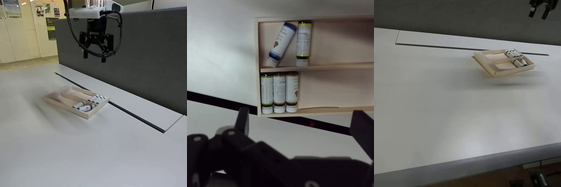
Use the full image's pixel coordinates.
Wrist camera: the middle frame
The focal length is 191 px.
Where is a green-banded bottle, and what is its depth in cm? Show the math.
Position in the image: (267, 90)
Edge pixels: (266, 73), (266, 113)
Span in the image = 113 - 73 = 40 px
Actual span ~ 7.8 cm
Distance = focal length * actual span / span in the image = 191 * 7.8 / 40 = 37.2 cm
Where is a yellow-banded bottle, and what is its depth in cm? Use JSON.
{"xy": [303, 42], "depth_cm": 33.4}
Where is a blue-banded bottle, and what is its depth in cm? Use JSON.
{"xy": [282, 42], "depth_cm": 33.1}
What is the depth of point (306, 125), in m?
0.409
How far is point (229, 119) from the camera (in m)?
0.394
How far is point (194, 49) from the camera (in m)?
0.350
